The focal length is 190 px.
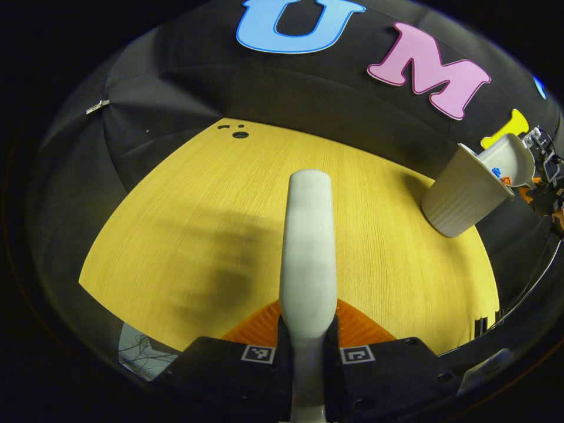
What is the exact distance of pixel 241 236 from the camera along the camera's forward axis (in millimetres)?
331

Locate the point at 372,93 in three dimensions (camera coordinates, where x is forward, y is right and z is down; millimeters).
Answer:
(406, 254, -407)

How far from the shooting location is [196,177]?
1.384ft

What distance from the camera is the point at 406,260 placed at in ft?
1.089

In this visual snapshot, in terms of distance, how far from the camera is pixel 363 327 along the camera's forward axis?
0.275 ft

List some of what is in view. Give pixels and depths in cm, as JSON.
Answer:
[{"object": "broom handle", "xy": [309, 247], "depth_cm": 11.9}]

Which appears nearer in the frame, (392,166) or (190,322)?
(190,322)

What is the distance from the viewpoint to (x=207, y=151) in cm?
50.5

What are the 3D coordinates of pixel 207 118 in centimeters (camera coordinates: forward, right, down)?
(66.6, -32.8, -44.1)

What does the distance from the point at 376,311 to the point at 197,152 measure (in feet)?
2.049

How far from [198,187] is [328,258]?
1.229 feet

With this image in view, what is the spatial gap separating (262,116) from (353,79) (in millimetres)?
361

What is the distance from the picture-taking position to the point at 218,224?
0.341 m

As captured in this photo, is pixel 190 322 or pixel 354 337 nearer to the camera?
pixel 354 337

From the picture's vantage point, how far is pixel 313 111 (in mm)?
546

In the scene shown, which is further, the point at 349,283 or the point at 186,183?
the point at 186,183

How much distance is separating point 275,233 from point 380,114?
524mm

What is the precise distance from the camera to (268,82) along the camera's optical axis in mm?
477
